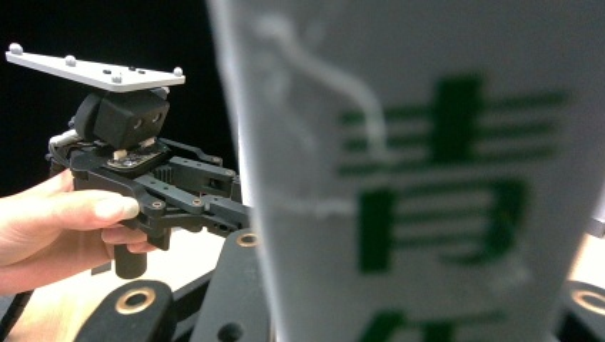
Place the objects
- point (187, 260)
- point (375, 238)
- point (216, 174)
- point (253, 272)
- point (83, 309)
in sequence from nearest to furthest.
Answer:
point (375, 238) < point (253, 272) < point (216, 174) < point (83, 309) < point (187, 260)

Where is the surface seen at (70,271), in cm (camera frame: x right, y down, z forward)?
(-18.0, 7.9, 24.0)

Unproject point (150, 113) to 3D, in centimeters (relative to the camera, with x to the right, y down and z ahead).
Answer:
(-10.5, -4.0, 21.4)

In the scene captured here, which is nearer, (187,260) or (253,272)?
(253,272)

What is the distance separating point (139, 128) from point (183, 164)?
0.038m

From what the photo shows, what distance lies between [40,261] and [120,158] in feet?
0.338

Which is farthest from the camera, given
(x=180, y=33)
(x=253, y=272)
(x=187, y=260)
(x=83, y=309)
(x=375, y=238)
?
(x=180, y=33)

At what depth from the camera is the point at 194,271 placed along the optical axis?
1.149 ft

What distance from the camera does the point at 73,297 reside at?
32.1cm

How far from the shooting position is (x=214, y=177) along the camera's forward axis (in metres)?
0.233

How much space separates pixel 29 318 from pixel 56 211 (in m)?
0.207

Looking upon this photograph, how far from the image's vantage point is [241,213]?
0.614 ft

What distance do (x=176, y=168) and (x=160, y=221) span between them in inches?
2.46

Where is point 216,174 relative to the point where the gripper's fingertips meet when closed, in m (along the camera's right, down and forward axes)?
(-0.073, -0.004, 0.119)

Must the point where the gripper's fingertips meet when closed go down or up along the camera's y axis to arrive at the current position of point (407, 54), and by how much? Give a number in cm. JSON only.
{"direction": "up", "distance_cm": 2.1}

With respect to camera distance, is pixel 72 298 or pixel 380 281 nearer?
pixel 380 281

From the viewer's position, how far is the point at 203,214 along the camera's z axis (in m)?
0.188

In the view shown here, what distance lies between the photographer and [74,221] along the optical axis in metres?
0.179

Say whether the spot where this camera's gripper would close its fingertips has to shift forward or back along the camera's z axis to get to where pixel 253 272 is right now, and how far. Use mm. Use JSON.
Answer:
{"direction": "back", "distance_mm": 41}

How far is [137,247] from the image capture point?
0.237 m

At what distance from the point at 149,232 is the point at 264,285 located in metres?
0.138

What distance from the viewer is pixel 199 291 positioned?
0.077 meters

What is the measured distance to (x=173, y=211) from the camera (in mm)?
183

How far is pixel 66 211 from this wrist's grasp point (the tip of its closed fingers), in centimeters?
16.1

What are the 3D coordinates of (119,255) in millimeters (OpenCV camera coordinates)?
(-146, 68, 246)

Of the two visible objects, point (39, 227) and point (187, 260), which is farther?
point (187, 260)

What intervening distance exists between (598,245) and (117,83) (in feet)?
1.634
